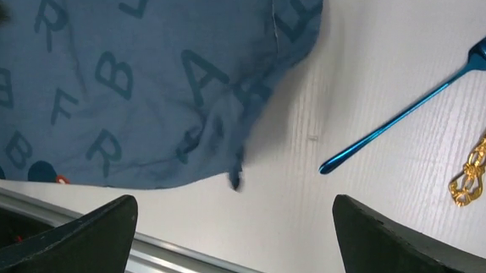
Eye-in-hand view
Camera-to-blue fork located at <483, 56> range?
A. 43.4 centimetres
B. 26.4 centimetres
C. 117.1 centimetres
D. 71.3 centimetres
B.
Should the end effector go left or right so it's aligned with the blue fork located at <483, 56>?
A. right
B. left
A.
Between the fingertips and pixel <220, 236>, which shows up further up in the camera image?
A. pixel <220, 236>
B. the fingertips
B.
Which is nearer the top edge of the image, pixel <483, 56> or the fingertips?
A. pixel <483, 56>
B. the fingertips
A.
